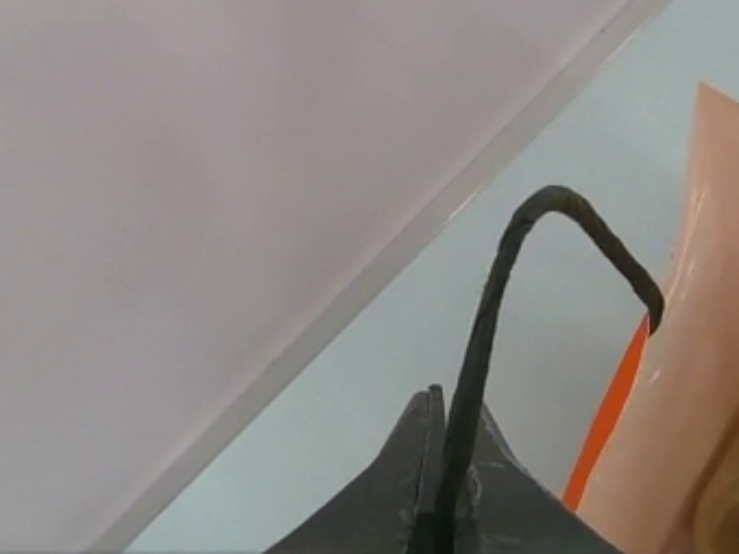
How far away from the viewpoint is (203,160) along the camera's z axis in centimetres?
46.9

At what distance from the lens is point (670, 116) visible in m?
0.490

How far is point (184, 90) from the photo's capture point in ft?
1.433

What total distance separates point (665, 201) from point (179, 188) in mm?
270

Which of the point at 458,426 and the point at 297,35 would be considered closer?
the point at 458,426

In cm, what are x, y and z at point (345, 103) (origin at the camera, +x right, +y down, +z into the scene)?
(-1.3, -9.8, 49.2)

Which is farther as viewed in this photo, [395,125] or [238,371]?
[238,371]

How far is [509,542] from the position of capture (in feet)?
0.261

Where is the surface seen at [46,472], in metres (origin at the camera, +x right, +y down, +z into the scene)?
(-0.206, 0.126, 0.566)

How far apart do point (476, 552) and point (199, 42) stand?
0.385 m

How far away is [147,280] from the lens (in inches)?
19.79

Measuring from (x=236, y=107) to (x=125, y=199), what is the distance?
7.5 cm

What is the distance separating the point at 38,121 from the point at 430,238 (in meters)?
0.244

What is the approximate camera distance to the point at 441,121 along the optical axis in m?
0.538

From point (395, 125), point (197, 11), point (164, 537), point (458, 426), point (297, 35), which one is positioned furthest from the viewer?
point (164, 537)

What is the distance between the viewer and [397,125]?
0.522 m

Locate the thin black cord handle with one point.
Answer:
[504, 267]

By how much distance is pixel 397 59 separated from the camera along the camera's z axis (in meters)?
0.490
